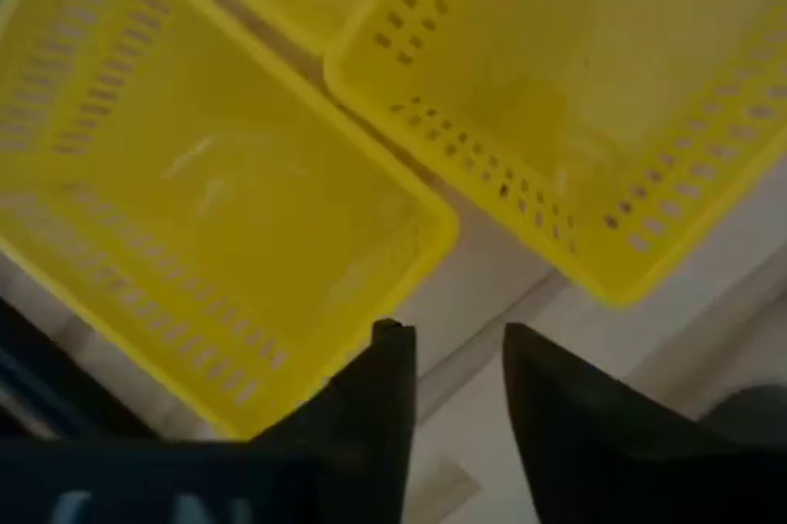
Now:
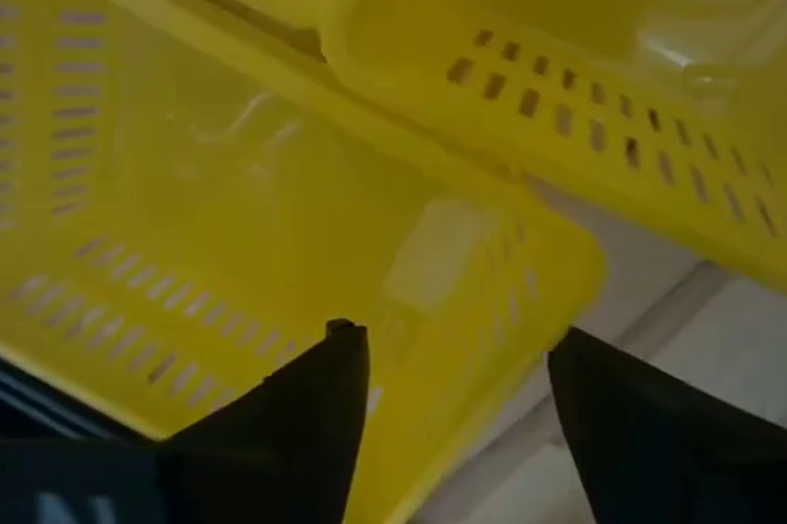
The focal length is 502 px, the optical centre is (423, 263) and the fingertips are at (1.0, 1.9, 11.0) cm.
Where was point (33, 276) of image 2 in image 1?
[25, 190]
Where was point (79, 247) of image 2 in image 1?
[66, 182]
